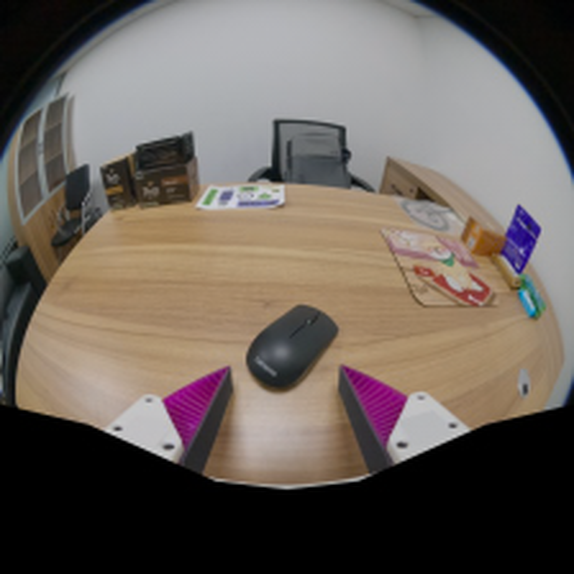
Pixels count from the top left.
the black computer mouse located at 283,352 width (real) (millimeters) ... 52
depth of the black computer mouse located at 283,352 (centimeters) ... 20
